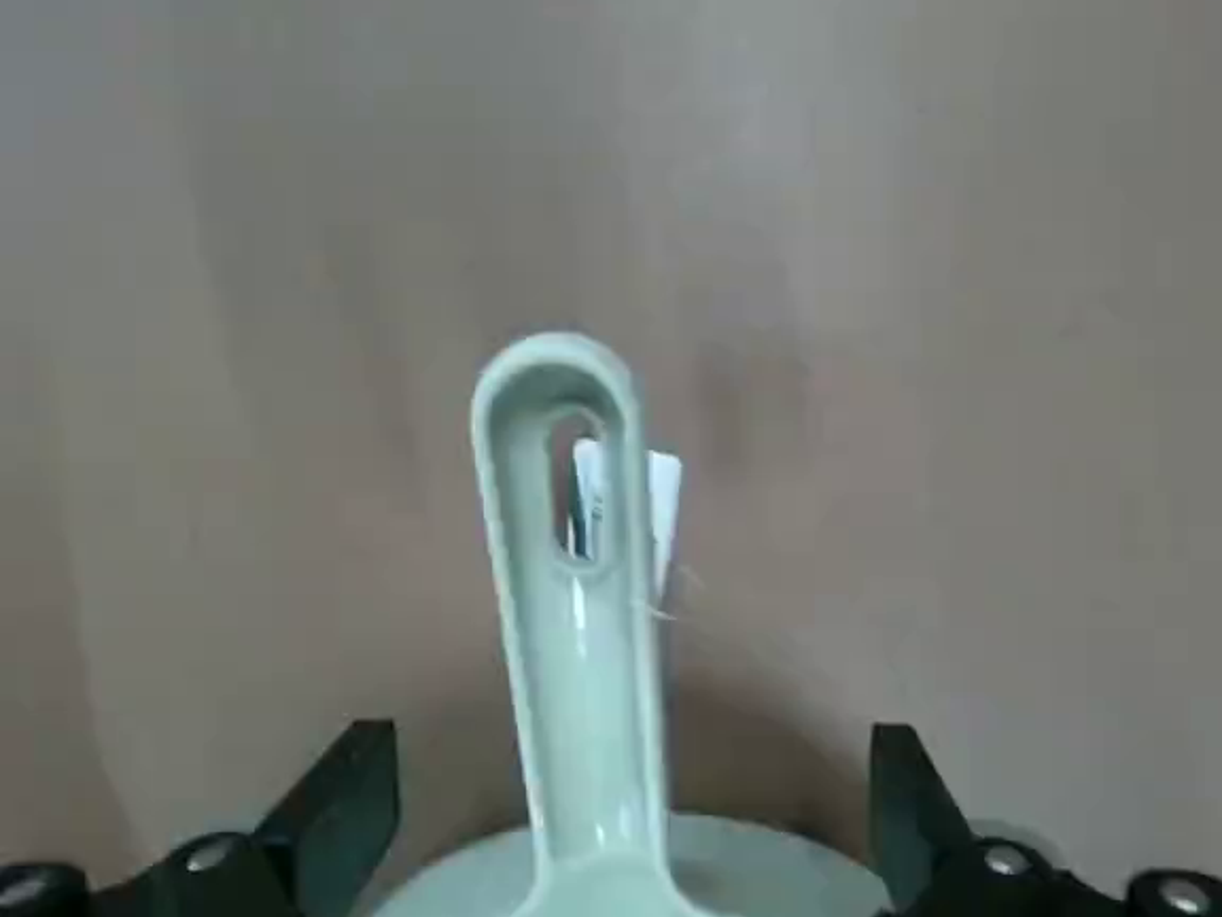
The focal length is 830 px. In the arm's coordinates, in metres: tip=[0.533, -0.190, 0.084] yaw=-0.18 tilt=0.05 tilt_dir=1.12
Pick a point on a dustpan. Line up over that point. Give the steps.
Dustpan: pixel (609, 881)
Going straight down, the gripper lands at: (644, 699)
Offset right in the image ≈ -0.008 m
Offset up in the image ≈ -0.043 m
Image right, in the arm's axes = (cos(yaw), sin(yaw)) = (cos(-0.18), sin(-0.18)) = (0.984, -0.179)
Image up, in the arm's axes = (-sin(yaw), cos(yaw)) = (0.179, 0.984)
Move = offset right × image right + offset up × image up = -0.008 × (0.984, -0.179) + (-0.043) × (0.179, 0.984) = (-0.016, -0.041) m
New position = tip + move = (0.533, -0.190) + (-0.016, -0.041) = (0.517, -0.231) m
Length of the move = √((-0.016)² + (-0.041)²) = 0.044 m
Lined up before the move (within 0.02 m)? 0.044 ≥ 0.02, so no
